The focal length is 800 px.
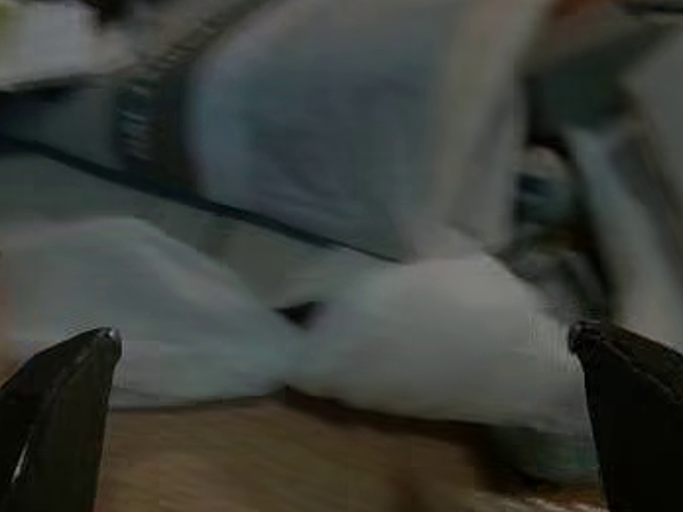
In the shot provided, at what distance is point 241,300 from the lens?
17.5 cm

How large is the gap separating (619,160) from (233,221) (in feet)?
0.317

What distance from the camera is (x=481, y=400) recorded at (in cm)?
16.5

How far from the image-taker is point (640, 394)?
0.302 ft

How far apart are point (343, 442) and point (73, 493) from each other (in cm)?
10.2

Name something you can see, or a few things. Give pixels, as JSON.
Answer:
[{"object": "white tissue", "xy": [432, 337]}]

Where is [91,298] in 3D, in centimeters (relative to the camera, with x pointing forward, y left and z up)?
(17.1, 5.4, -0.9)

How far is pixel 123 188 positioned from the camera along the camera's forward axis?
0.233m

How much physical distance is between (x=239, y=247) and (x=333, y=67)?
0.165 feet

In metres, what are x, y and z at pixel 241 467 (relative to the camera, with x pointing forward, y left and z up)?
(0.173, 0.022, -0.045)

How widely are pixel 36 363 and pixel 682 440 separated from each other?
71mm

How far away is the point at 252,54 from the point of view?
7.33 inches

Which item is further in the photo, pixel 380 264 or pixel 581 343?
pixel 380 264

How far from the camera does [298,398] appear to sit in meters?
0.191

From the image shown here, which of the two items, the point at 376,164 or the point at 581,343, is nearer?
the point at 581,343

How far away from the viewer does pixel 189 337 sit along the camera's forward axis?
0.572 ft

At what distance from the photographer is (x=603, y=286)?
19.2cm

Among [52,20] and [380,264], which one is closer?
[380,264]
